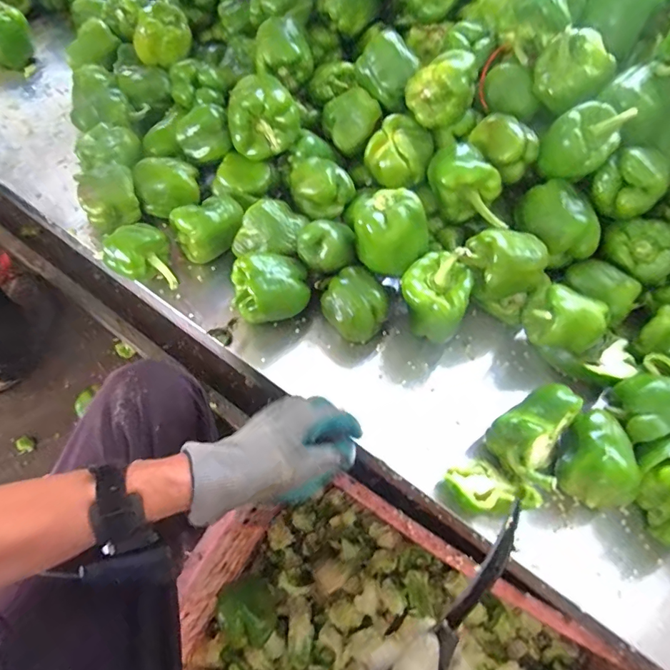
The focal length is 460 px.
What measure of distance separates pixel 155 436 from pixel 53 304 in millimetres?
650

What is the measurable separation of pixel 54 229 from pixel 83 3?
390mm

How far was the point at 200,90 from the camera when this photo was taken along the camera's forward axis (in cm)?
62.4

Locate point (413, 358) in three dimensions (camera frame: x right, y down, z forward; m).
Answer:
(0.099, 0.029, 0.584)

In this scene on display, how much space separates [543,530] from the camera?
471mm

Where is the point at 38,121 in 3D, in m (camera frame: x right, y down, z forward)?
(-0.453, -0.326, 0.710)

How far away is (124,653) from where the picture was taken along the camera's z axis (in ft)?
1.28

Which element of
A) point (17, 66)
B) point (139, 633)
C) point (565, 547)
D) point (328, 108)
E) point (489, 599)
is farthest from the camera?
point (17, 66)

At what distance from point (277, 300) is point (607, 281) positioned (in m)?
0.39

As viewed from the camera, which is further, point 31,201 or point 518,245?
point 31,201

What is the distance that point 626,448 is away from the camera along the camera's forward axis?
0.45m

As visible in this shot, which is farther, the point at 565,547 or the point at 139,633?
the point at 565,547

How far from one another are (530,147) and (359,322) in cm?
27.1

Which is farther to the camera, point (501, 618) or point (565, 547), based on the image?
point (501, 618)

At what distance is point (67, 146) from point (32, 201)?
0.12 metres

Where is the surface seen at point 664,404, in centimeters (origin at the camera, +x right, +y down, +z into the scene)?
(32.4, 6.9, 45.7)

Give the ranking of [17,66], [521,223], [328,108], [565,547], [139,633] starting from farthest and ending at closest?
[17,66] → [328,108] → [521,223] → [565,547] → [139,633]

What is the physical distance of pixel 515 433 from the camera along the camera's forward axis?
446mm

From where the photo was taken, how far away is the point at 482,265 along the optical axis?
1.661ft

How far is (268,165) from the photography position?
2.016 ft

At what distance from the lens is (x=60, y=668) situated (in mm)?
363

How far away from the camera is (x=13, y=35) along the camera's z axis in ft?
2.36

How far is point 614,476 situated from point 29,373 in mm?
929
